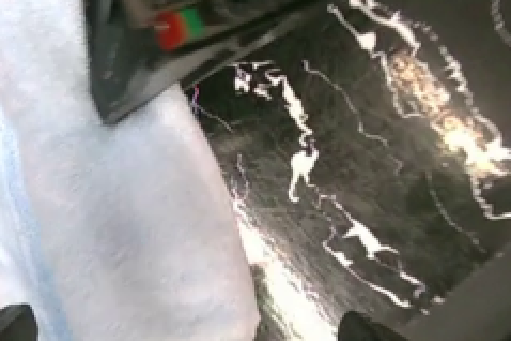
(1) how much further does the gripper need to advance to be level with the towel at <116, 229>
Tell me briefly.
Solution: Around 51 mm to go.
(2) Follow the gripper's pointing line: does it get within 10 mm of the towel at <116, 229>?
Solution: no
